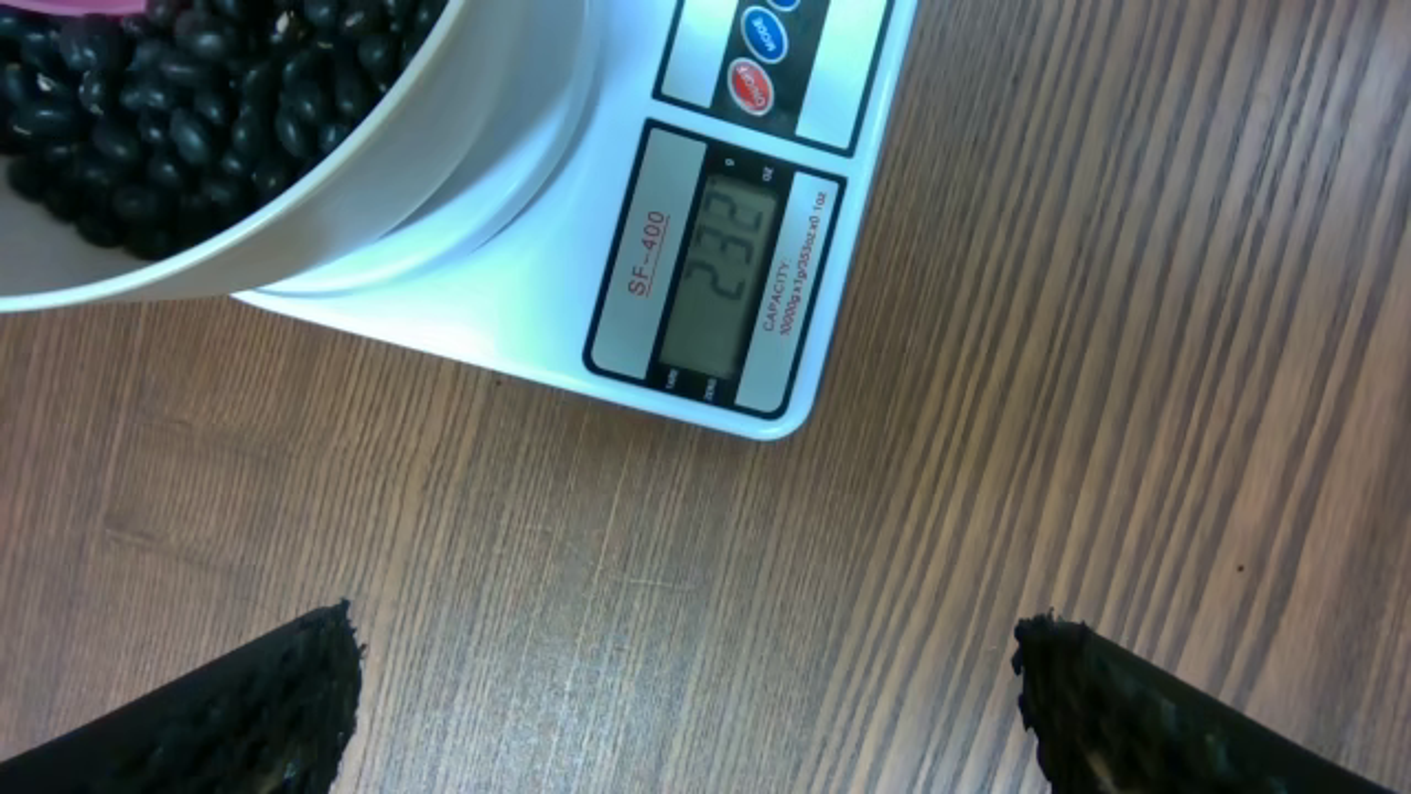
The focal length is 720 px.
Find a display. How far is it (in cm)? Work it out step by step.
Location: (713, 307)
Endpoints: (697, 372), (744, 184)
Apparent size = √((744 - 697)² + (372 - 184)²) = 194 px
Actual size ≈ 5.1 cm
Depth = focal length × actual size / apparent size = 720 × 5.1 / 194 = 18.9 cm
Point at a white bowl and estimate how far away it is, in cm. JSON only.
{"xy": [389, 166], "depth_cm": 11.6}
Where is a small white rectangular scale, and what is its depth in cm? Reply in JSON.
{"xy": [649, 296], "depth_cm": 18.7}
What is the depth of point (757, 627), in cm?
20.6
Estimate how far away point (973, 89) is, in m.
0.204
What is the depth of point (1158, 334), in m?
0.204
